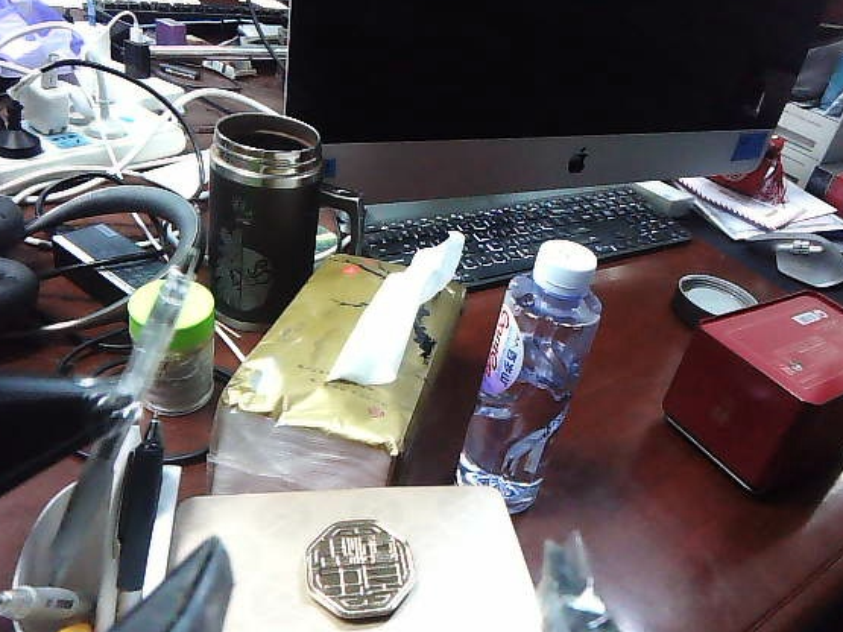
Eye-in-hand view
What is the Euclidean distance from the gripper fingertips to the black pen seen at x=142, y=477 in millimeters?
226
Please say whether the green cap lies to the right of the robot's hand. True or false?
false
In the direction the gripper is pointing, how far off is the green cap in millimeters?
290
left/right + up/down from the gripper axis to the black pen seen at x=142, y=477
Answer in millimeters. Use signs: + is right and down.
-119, 134
